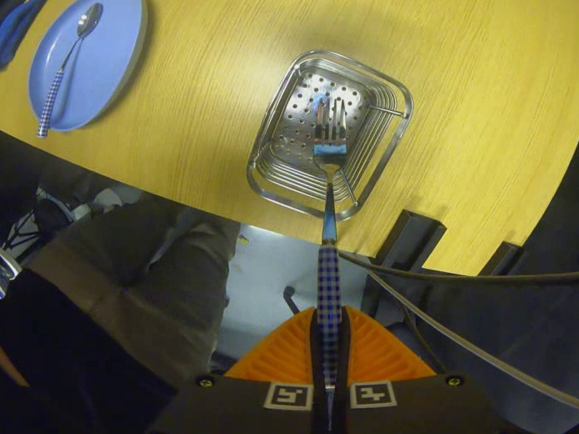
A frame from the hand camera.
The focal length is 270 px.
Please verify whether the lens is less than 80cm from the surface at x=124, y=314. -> yes
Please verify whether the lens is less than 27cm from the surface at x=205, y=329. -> no
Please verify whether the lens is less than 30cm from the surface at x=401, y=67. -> yes
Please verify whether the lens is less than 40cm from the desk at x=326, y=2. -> yes
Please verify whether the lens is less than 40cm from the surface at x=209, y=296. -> no
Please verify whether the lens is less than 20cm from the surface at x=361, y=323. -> yes
